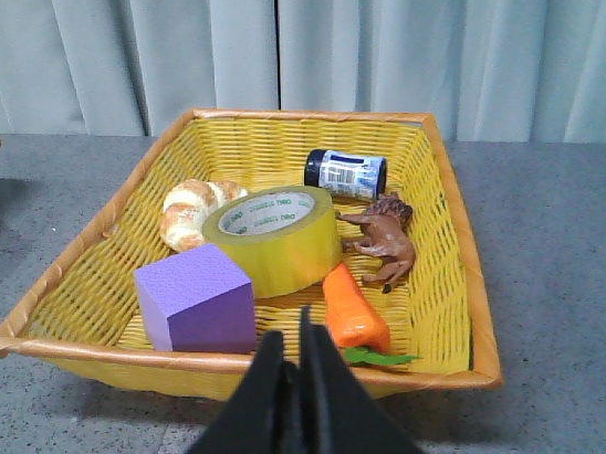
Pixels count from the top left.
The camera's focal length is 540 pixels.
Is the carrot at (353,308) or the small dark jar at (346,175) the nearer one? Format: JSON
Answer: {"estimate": "carrot"}
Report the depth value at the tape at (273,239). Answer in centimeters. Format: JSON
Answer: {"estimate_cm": 39.8}
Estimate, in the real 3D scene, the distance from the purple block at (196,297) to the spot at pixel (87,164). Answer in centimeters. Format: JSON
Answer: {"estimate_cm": 42.3}
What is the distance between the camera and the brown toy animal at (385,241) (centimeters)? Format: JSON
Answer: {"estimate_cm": 46.4}
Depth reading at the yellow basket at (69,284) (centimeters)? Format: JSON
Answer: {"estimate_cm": 37.9}
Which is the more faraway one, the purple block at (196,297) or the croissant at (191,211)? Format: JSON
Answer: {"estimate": "croissant"}
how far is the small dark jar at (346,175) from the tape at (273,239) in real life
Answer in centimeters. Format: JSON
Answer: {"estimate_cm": 16.8}
